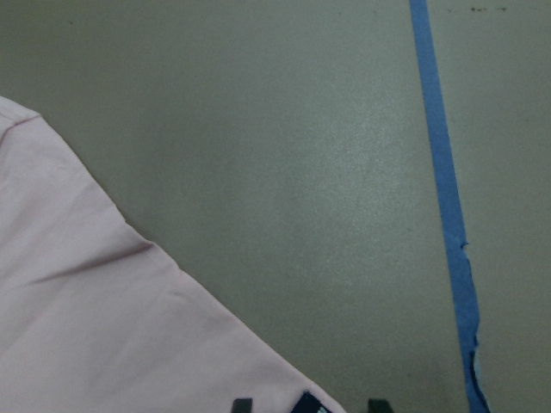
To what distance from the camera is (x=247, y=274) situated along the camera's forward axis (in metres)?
0.18

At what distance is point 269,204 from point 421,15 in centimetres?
15.4

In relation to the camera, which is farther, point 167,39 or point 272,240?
point 167,39

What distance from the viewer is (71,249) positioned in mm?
188

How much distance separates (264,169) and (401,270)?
0.08 metres

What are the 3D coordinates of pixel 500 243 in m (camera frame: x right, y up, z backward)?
(0.102, -0.018, -0.180)

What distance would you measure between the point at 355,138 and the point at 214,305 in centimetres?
10.9

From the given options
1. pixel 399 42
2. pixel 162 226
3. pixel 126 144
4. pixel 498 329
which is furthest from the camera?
pixel 399 42

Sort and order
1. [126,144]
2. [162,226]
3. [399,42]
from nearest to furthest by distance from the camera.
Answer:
[162,226], [126,144], [399,42]

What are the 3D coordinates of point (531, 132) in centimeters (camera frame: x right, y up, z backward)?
(13.1, 3.7, -20.3)

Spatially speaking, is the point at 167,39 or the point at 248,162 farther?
the point at 167,39

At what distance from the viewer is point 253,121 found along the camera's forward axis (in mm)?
214

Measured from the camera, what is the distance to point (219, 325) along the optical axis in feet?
0.56

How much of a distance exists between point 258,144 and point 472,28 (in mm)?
146

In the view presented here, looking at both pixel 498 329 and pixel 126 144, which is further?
pixel 126 144

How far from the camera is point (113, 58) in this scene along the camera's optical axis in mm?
237

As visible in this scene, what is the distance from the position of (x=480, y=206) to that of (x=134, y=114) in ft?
0.61

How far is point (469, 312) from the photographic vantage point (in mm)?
169

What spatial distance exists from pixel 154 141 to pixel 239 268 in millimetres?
85

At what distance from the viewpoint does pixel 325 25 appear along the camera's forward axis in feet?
0.79

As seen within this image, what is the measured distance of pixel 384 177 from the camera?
0.20m

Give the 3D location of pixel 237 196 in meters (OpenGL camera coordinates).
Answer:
(-0.019, 0.004, -0.196)

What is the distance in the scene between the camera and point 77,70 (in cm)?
23.5
